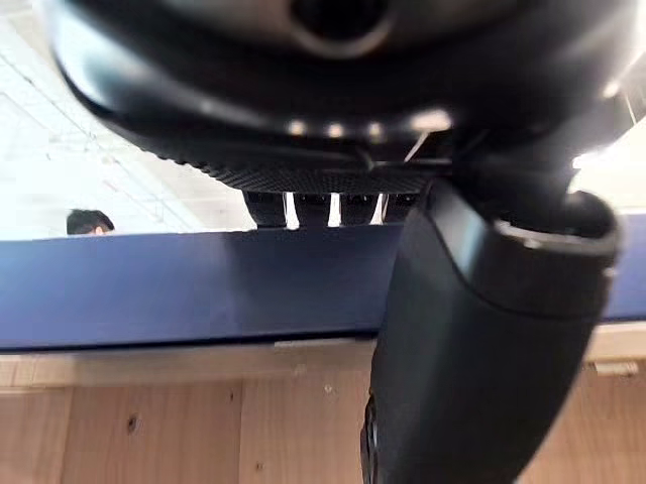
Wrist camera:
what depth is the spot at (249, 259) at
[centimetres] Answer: 8.7
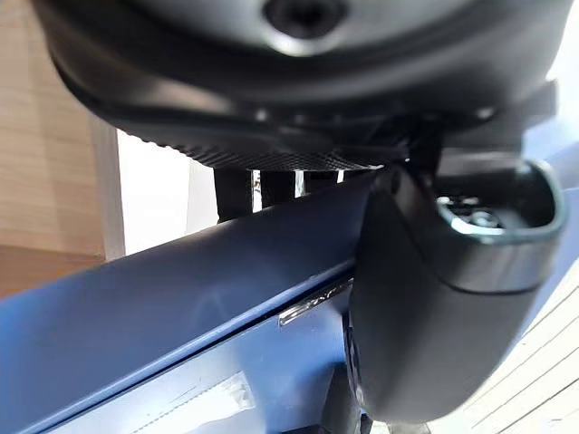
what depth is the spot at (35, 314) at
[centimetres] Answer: 7.6
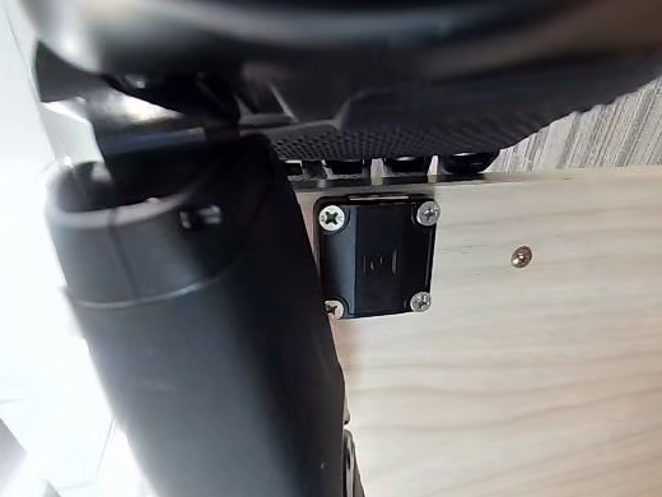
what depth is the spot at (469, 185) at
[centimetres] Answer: 13.8
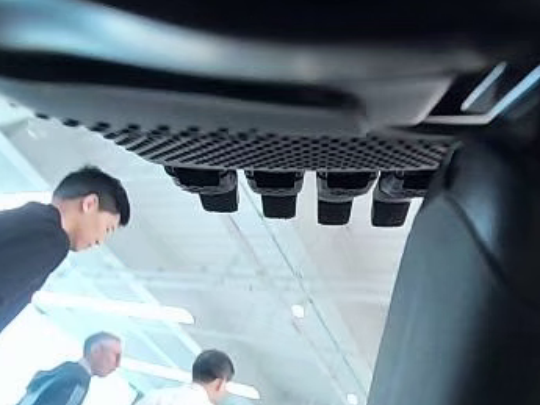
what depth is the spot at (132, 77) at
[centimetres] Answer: 6.0
